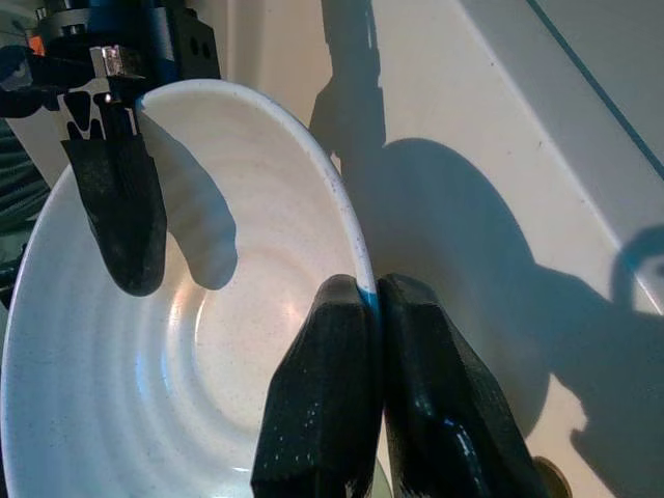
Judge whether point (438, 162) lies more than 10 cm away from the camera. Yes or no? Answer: yes
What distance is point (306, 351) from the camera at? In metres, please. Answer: It's roughly 0.070 m from the lens.
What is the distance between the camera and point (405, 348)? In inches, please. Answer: Close to 2.8 in.
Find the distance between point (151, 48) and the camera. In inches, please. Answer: The depth is 5.8 in.
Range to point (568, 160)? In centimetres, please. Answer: Maybe 13.2 cm.
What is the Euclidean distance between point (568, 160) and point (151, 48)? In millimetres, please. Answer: Around 145 mm, point to point.
